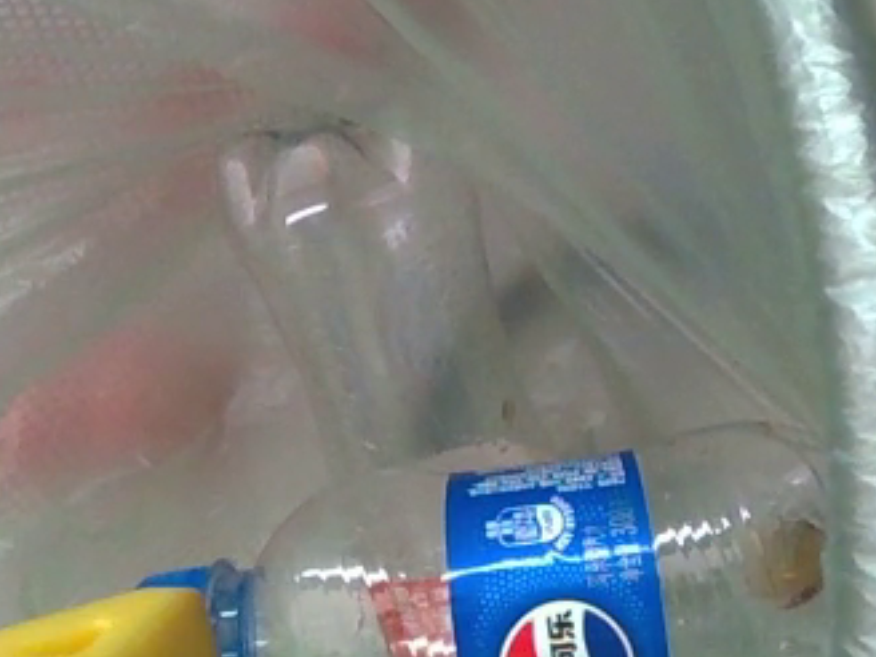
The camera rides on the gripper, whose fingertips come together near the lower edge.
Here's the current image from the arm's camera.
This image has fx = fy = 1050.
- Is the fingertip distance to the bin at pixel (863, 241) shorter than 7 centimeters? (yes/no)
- Yes
